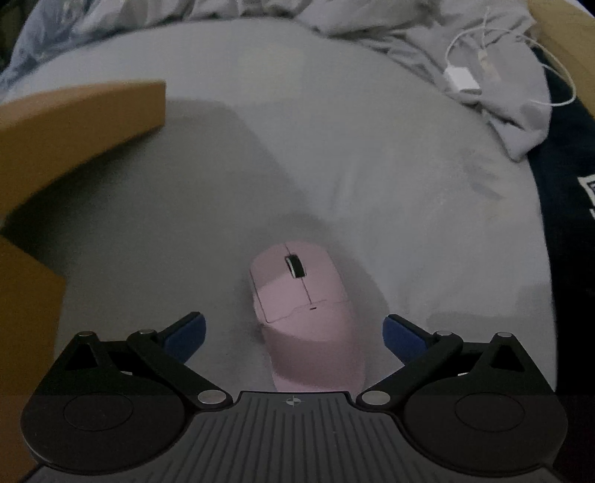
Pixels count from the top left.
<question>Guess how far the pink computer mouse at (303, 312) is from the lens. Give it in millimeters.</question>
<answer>Depth: 115 mm.</answer>
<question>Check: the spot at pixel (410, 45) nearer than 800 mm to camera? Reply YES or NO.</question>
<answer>YES</answer>
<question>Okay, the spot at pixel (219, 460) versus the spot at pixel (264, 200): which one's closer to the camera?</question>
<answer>Going with the spot at pixel (219, 460).</answer>
